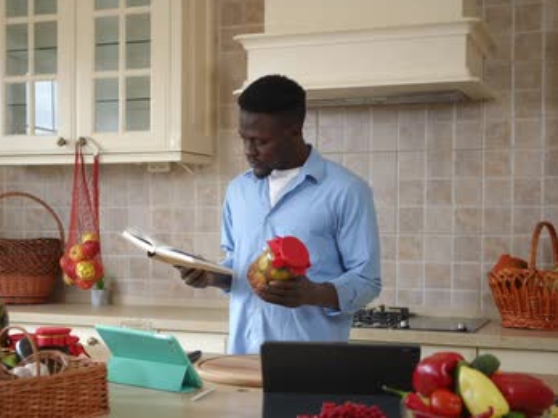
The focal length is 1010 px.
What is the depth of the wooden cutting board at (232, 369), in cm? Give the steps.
Edge pixels: (196, 369), (261, 370)
Real span ~ 14.1 cm
Span in the image = sqrt((261 - 196)**2 + (370 - 369)**2) = 65 px
Distance = focal length * real span / span in the image = 1010 * 14.1 / 65 = 219.1 cm
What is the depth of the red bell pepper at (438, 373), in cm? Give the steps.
Edge pixels: (413, 390), (462, 356)
Real span ~ 8.5 cm
Span in the image = sqrt((462 - 413)**2 + (390 - 356)**2) = 60 px
Distance = focal length * real span / span in the image = 1010 * 8.5 / 60 = 143.1 cm
